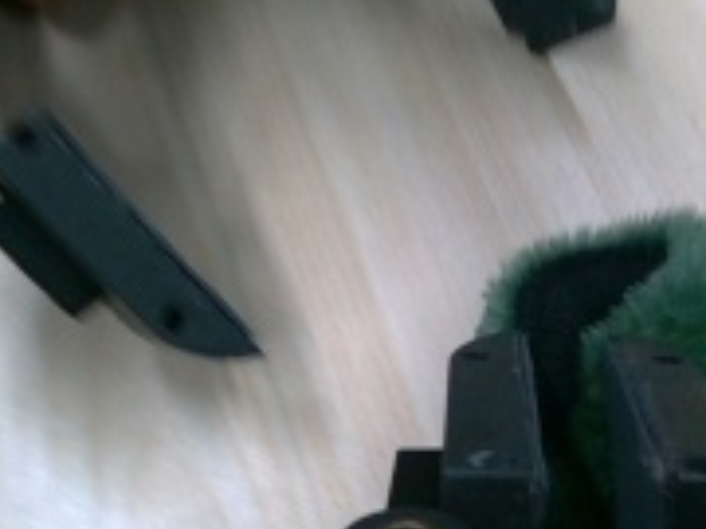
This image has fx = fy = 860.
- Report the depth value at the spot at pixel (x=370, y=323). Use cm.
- 13.5 cm.
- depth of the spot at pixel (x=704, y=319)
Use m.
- 0.091 m.
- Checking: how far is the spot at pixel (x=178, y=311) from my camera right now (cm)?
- 11.6 cm.
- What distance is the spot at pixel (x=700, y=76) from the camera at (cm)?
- 15.4 cm.
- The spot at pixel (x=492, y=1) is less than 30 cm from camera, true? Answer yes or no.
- Yes.
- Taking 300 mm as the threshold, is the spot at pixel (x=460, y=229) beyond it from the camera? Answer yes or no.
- No.
